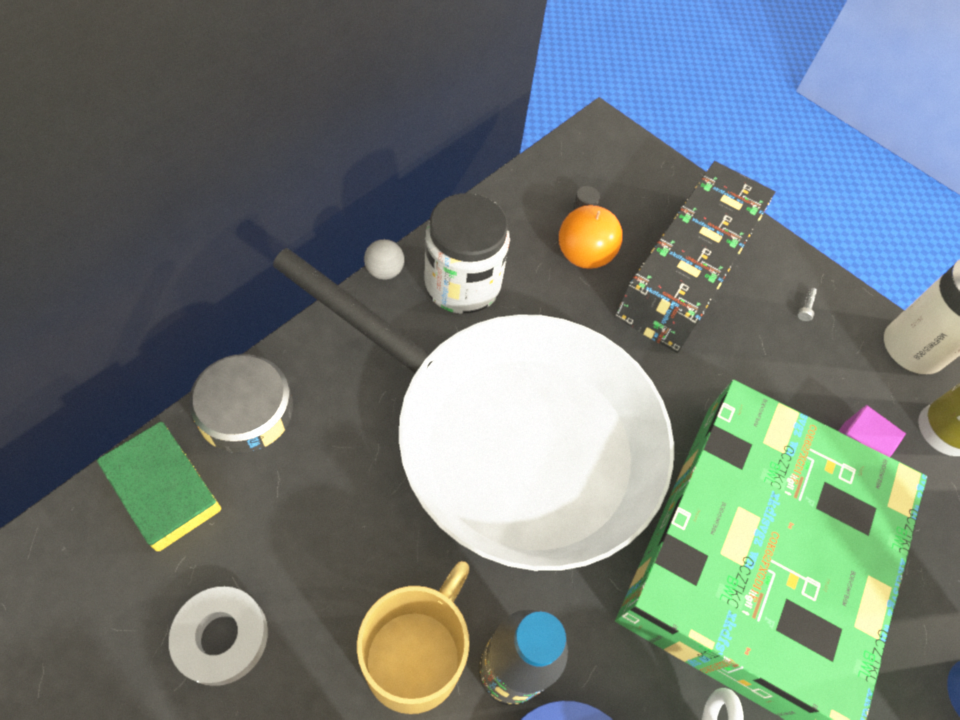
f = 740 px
Question: whether the cap @ column 586, row 197 is farther from the viewer than the jar @ column 465, row 252
Answer: yes

Question: Say the depth of the sponge @ column 158, row 486.
Answer: 61.2 cm

Question: How far would I have to move to get from the sponge @ column 158, row 486 to the box @ column 778, row 559 in a straight line?
Answer: 50.6 cm

Question: If I'm looking through this camera, how far away is the box @ column 778, row 559?
Answer: 58.6 cm

Question: How long would a straight line from the cap @ column 586, row 197 to the spot at column 25, row 588 be?
Answer: 63.6 cm

Question: How far is the spot at column 450, row 454 from me, looking through this camera?
Answer: 66.9 cm

Question: closer one? the spot at column 25, row 588 / the spot at column 861, row 366
Answer: the spot at column 25, row 588

